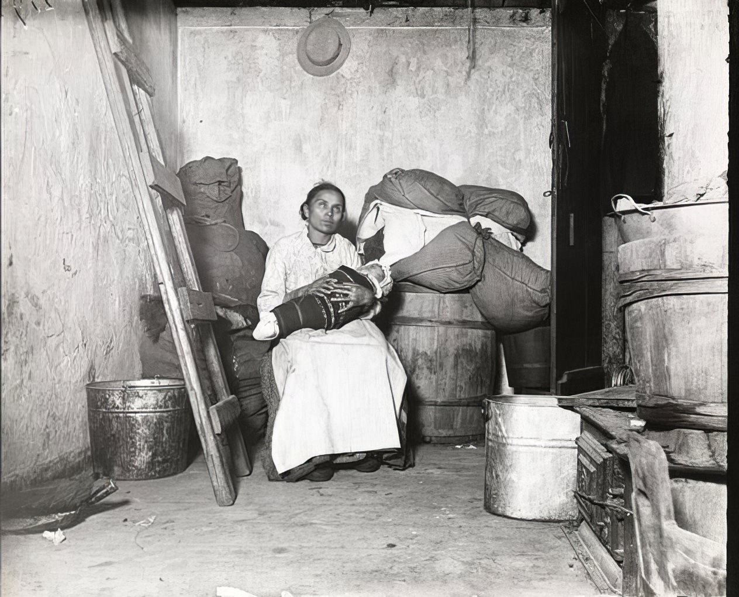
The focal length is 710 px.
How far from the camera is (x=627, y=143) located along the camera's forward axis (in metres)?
4.69

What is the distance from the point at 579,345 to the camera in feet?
12.2

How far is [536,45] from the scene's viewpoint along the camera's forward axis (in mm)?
5688

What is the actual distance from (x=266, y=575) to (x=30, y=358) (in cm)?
158

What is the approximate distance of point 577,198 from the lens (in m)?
3.83

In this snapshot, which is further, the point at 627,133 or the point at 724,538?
the point at 627,133

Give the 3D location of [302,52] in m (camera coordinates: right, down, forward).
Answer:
(-0.53, -1.95, 5.64)

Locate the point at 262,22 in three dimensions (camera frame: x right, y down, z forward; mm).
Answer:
(-852, -2190, 5652)

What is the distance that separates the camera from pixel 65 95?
141 inches

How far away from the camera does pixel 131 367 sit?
4.30 metres

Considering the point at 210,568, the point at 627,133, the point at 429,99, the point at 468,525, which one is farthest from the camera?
the point at 429,99

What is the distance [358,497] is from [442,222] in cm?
221

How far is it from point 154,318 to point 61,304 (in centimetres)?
89

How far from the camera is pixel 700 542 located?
1641 millimetres

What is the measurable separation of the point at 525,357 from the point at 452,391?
59cm

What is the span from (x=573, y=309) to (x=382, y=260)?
1521 millimetres

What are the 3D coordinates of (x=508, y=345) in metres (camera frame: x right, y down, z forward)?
(0.95, 0.32, 4.87)

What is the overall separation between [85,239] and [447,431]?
2.49 metres

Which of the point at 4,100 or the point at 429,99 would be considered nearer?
the point at 4,100

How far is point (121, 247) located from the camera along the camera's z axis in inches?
167

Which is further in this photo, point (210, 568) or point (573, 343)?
point (573, 343)

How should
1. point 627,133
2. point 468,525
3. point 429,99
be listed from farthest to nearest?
point 429,99
point 627,133
point 468,525

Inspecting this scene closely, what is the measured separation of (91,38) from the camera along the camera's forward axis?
3.62 m
